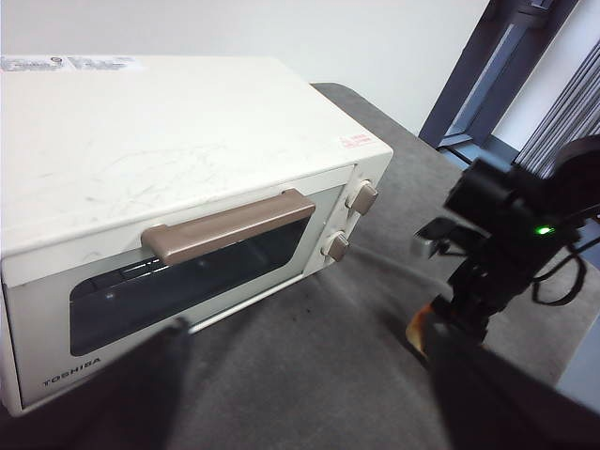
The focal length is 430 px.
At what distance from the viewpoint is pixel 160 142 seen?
316 millimetres

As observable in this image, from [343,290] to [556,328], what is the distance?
1.162ft

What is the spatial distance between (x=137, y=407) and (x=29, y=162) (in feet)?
0.674

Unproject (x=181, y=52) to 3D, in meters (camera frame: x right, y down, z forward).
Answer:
(-0.209, -0.306, 0.763)

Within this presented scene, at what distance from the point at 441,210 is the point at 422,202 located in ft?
0.133

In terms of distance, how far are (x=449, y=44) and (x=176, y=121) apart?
4.239ft

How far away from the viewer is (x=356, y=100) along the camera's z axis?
1099mm

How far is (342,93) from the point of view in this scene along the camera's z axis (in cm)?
110.0

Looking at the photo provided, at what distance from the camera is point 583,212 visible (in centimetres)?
34.7

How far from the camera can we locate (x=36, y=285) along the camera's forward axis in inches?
9.52

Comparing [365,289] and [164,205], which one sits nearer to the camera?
[164,205]

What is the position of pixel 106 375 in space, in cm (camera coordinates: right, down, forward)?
(-4.5, 3.5, 10.0)

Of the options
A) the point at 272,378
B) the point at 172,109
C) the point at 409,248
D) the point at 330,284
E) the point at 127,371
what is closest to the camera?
the point at 127,371

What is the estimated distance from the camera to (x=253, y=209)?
1.027 feet

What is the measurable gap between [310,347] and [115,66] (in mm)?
339

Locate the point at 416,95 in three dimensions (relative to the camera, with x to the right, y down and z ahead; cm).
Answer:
(40.1, -44.6, 146.4)

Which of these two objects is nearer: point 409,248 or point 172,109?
point 172,109

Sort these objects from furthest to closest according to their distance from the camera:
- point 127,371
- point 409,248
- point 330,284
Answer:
point 409,248 > point 330,284 > point 127,371

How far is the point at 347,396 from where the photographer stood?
0.442 m

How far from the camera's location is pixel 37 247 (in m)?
0.222

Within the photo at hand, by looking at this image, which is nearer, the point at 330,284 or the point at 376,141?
the point at 376,141

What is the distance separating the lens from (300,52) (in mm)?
961

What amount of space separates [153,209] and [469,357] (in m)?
0.208
